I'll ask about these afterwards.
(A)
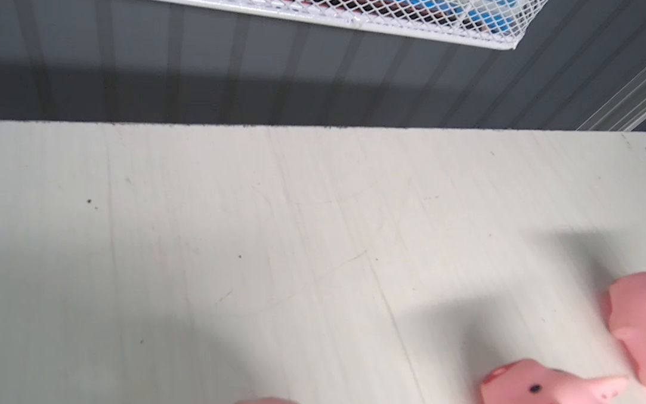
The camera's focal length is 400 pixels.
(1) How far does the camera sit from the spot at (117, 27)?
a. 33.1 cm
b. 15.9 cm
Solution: a.
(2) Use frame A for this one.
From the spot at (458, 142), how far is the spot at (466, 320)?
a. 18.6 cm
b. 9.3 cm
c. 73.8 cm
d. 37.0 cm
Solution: b.
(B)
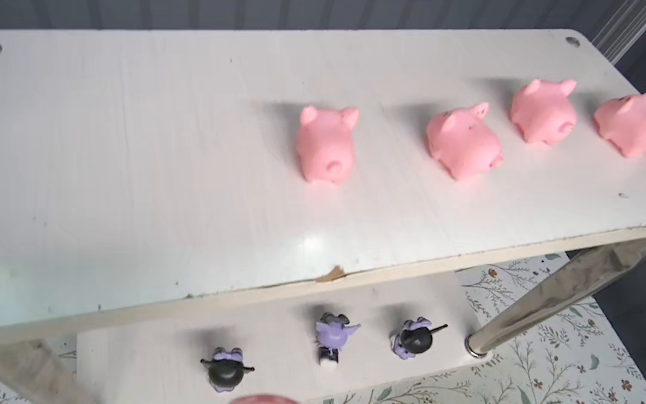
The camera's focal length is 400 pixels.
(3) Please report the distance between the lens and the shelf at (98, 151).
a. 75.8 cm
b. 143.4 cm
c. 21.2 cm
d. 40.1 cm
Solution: c.
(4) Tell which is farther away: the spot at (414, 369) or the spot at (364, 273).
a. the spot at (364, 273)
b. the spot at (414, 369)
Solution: b.
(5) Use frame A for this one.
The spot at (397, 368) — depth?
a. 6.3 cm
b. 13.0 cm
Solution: b.
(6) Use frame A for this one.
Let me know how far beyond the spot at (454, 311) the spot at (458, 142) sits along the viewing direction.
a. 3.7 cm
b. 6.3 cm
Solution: b.
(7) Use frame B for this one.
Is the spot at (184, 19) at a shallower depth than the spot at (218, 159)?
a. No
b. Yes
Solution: a.
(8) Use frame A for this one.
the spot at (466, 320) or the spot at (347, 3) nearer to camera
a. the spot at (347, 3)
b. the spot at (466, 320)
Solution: b.
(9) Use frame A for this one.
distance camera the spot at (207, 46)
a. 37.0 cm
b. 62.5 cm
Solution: a.
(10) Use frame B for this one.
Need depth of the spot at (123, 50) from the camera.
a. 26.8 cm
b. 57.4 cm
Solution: a.
